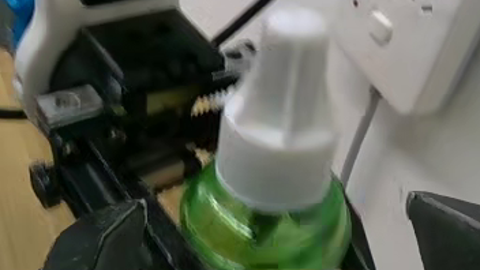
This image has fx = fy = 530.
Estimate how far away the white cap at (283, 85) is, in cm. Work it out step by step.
Real size ≈ 4.5 cm
Edge pixels: (268, 212), (293, 7)
Apparent size = √((293 - 268)² + (212 - 7)²) = 207 px
Distance from the camera = focal length · real size / apparent size = 530 · 4.5 / 207 = 11.5 cm
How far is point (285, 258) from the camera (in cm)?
12.7
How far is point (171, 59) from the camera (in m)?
0.163
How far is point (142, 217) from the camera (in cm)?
9.9
